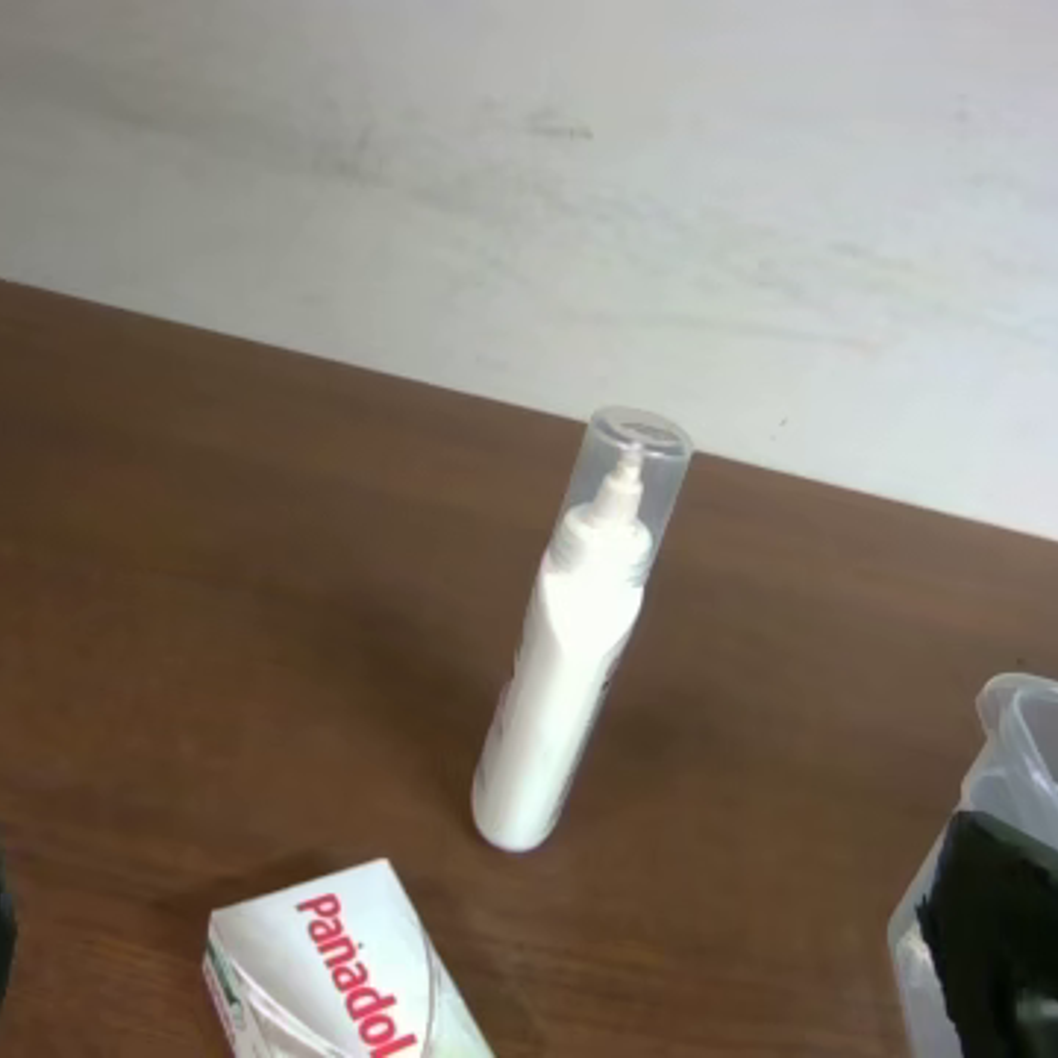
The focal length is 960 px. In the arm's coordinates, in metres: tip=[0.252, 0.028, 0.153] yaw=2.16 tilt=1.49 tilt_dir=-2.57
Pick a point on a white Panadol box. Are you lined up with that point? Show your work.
White Panadol box: at (336, 971)
Spot straight below the gripper: below the image
Gap right in the image ≈ -0.005 m
Gap up in the image ≈ 0.078 m
Image right, in the arm's axes = (cos(yaw), sin(yaw)) = (cos(2.16), sin(2.16)) = (-0.556, 0.831)
Image up, in the arm's axes = (-sin(yaw), cos(yaw)) = (-0.831, -0.556)
Move = gap right * image right + gap up * image up = -0.005 * (-0.556, 0.831) + 0.078 * (-0.831, -0.556) = (-0.062, -0.048) m
Goal = tip + move = (0.252, 0.028) + (-0.062, -0.048) = (0.190, -0.020) m
Length of the move = sqrt((-0.062)^2 + (-0.048)^2) = 0.078 m
Lined up (within 0.02 m)? 0.078 >= 0.02, so no
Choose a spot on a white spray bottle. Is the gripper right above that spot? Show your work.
White spray bottle: at (562, 677)
Spot straight below the gripper: below the image
Gap right in the image ≈ 0.044 m
Gap up in the image ≈ 0.147 m
Image right, in the arm's axes = (cos(yaw), sin(yaw)) = (cos(2.16), sin(2.16)) = (-0.556, 0.831)
Image up, in the arm's axes = (-sin(yaw), cos(yaw)) = (-0.831, -0.556)
Move = gap right * image right + gap up * image up = 0.044 * (-0.556, 0.831) + 0.147 * (-0.831, -0.556) = (-0.147, -0.045) m
Goal = tip + move = (0.252, 0.028) + (-0.147, -0.045) = (0.105, -0.017) m
Length of the move = sqrt((-0.147)^2 + (-0.045)^2) = 0.154 m
Lined up (within 0.02 m)? 0.154 >= 0.02, so no
